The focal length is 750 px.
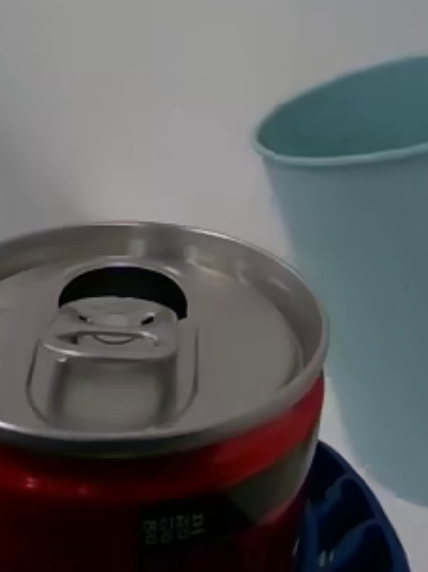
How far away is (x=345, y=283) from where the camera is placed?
1.321 feet

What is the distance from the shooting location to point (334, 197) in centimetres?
37.1

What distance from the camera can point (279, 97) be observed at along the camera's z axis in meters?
0.623

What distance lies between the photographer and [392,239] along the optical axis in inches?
14.59

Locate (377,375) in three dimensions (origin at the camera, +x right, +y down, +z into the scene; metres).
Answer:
(0.088, 0.048, 0.430)

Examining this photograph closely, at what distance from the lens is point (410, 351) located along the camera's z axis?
406 mm

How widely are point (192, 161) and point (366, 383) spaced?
38.2 cm

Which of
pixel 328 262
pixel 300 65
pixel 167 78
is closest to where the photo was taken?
pixel 328 262

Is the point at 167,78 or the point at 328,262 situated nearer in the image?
the point at 328,262

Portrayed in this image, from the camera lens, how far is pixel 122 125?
0.821 m

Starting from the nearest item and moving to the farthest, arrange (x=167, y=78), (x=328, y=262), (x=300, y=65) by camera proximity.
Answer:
(x=328, y=262), (x=300, y=65), (x=167, y=78)

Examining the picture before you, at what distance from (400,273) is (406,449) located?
0.395 ft

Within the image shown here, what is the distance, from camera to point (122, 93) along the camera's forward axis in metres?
0.787

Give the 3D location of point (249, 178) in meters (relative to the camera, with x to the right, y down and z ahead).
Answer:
(0.032, -0.102, 0.707)

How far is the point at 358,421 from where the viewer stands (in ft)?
1.542

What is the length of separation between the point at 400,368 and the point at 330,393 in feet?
0.510

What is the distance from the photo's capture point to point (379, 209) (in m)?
0.362

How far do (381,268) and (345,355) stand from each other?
0.074 meters

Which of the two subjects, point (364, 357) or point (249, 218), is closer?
point (364, 357)

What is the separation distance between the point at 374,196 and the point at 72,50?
1.849 ft

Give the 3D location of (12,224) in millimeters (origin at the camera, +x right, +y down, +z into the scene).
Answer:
(-342, -104, 1237)

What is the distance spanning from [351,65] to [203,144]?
0.213 m
